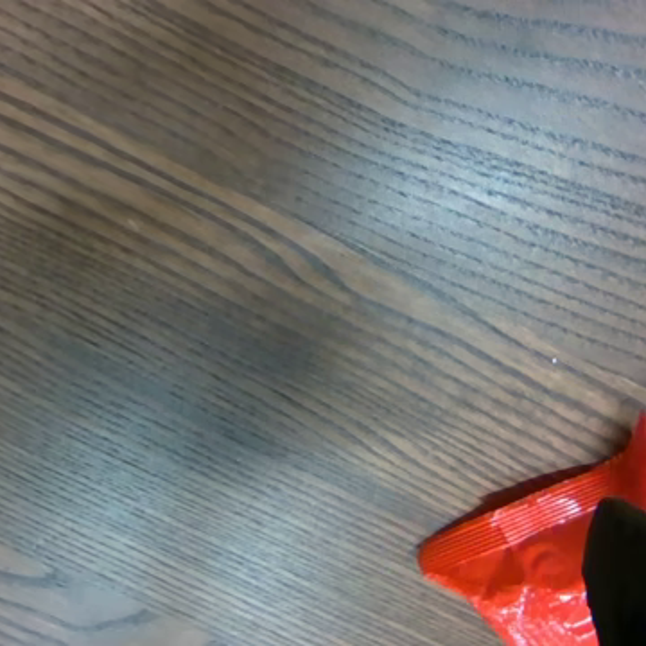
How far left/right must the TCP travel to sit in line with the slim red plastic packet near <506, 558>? Measured sideways from the fingers, the position of the slim red plastic packet near <506, 558> is 90 mm to the right.
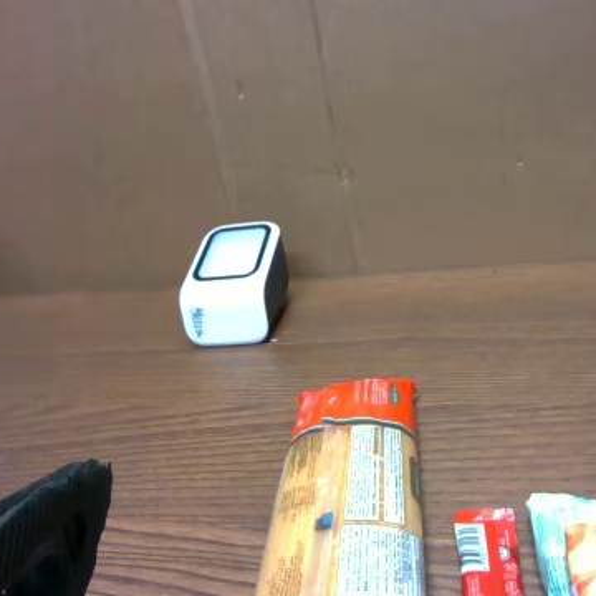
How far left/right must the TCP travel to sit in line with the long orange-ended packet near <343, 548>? Measured sideways from the fingers, the position of the long orange-ended packet near <343, 548> is 12 mm to the left.
